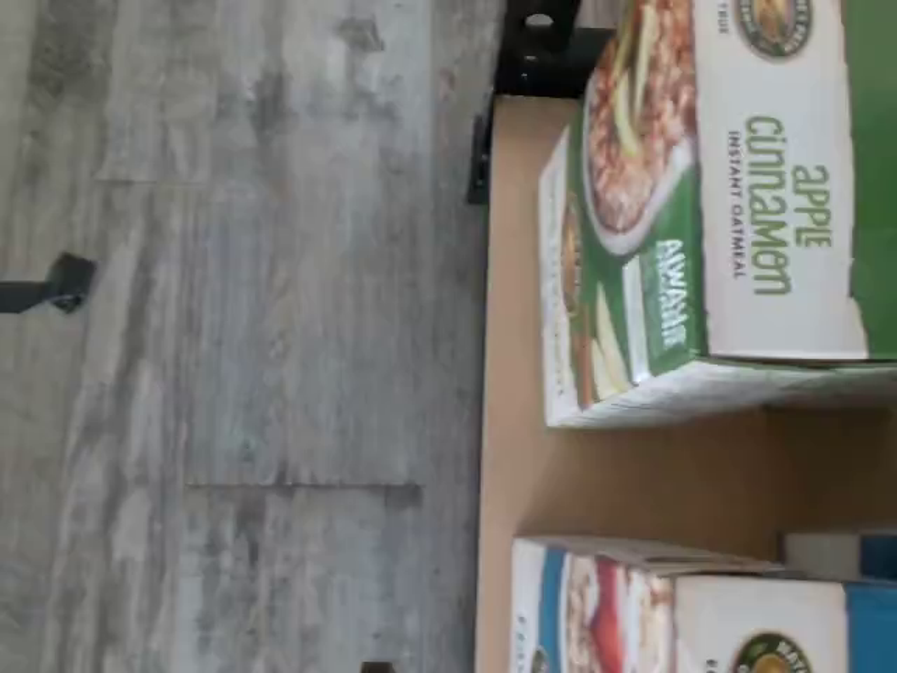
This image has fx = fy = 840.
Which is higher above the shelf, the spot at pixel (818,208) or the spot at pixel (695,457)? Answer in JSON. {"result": "spot at pixel (818,208)"}
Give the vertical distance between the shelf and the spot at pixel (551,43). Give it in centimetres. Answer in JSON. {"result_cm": 4.7}
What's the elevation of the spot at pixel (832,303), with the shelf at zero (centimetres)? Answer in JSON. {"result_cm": 20.0}
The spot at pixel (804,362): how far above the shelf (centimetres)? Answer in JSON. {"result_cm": 19.8}
